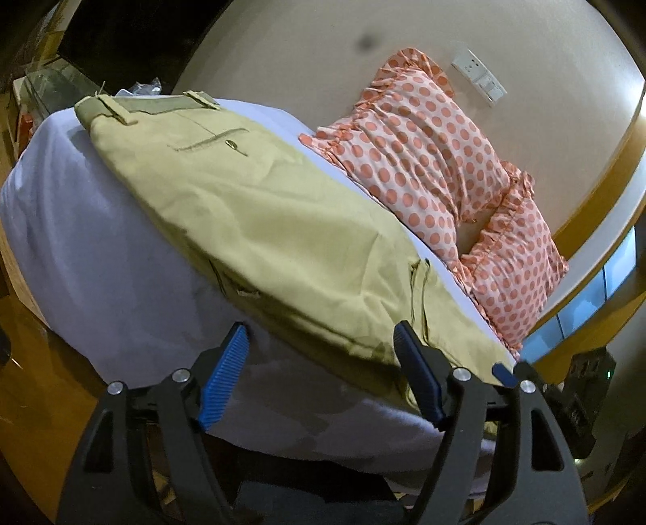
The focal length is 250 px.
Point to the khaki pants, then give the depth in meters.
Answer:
(259,226), 0.123 meters

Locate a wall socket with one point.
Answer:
[476, 74]

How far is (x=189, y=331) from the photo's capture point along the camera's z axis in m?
0.115

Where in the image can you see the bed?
(81,250)

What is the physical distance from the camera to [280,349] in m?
0.120

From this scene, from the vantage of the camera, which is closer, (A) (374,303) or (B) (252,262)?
(B) (252,262)

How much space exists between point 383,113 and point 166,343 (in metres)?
0.566

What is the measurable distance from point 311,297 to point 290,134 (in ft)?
1.226

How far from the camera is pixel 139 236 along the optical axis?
99 mm

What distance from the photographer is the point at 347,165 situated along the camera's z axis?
1.464 ft

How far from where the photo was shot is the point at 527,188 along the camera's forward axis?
54.0 cm

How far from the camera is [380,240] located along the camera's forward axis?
21.3cm

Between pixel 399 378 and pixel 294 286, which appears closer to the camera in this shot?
pixel 294 286

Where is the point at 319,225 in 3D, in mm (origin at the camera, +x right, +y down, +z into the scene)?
(-1, -25, 159)

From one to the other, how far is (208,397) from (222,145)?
17.3cm

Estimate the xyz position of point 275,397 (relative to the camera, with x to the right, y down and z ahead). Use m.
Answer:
(-0.028, 0.081, 0.134)

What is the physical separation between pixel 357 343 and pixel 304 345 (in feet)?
0.087

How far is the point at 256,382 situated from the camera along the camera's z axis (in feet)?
0.420

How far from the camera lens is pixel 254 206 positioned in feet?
0.416

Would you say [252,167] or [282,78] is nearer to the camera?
[252,167]
